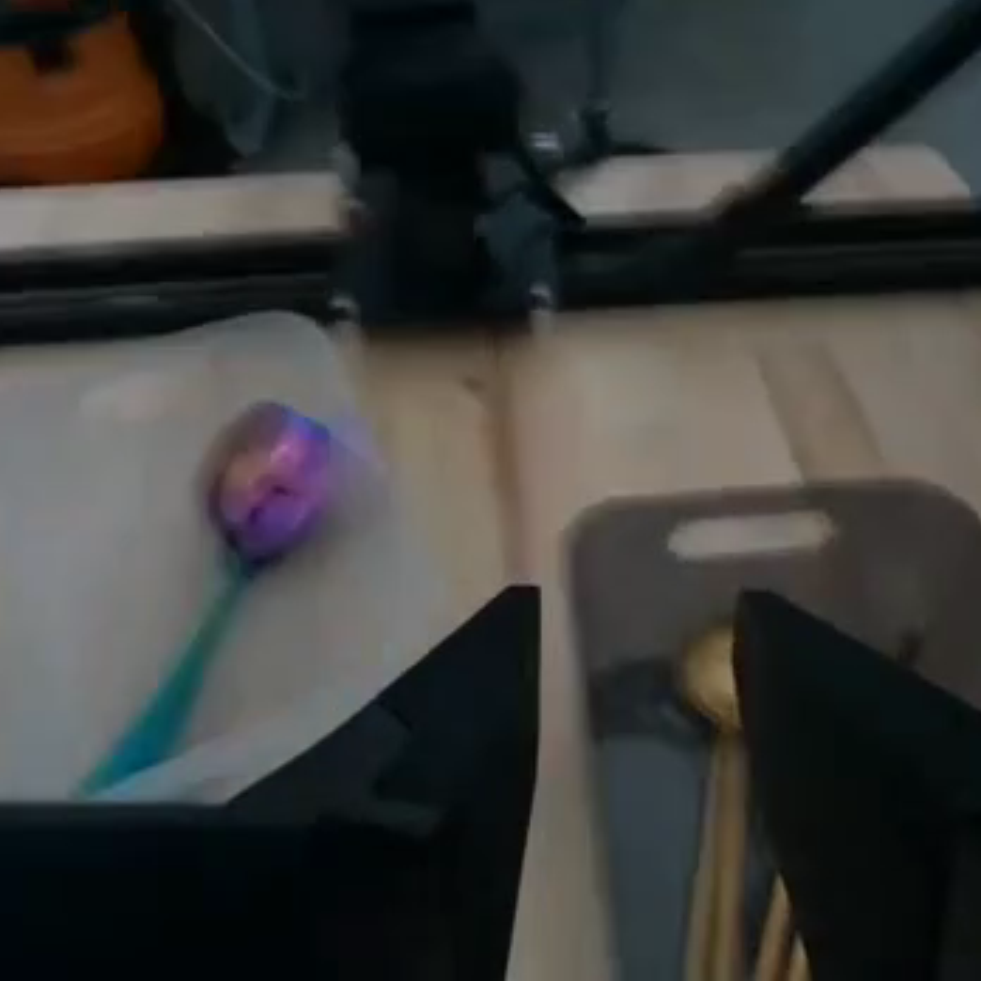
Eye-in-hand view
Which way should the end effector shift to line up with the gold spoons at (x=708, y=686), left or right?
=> right
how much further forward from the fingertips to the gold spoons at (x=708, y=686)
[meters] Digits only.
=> 0.192
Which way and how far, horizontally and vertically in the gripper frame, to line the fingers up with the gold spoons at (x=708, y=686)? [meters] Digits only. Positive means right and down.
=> [0.040, 0.128]
